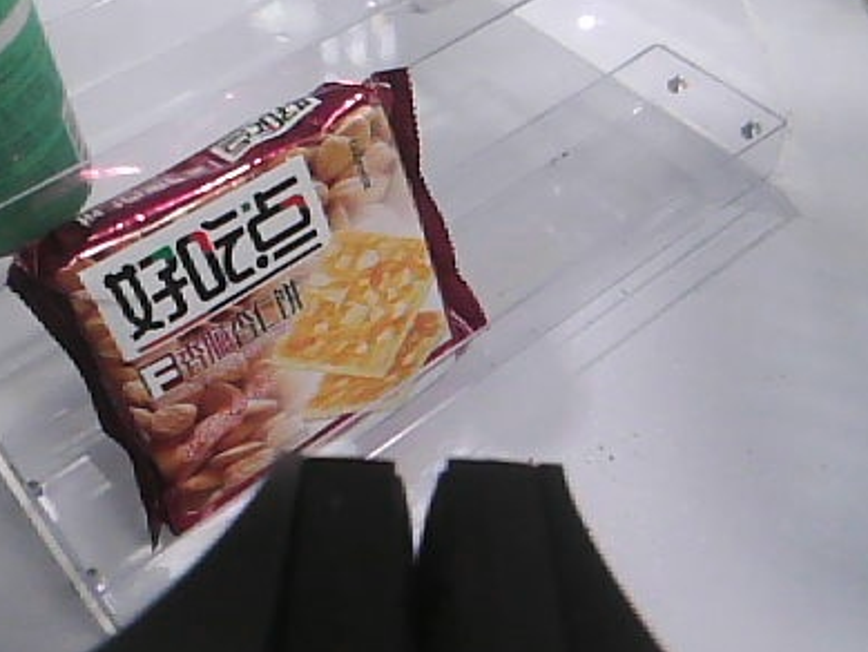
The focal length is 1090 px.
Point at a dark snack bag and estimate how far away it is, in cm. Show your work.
Location: (257, 295)
Endpoints: (92, 395), (432, 202)
Size in the image = sqrt((432 - 92)^2 + (395 - 202)^2) = 391 px
Actual size: about 13.4 cm
Depth = focal length * actual size / size in the image = 1090 * 13.4 / 391 = 37.4 cm
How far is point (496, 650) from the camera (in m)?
0.083
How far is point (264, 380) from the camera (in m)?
0.376
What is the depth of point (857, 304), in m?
0.457
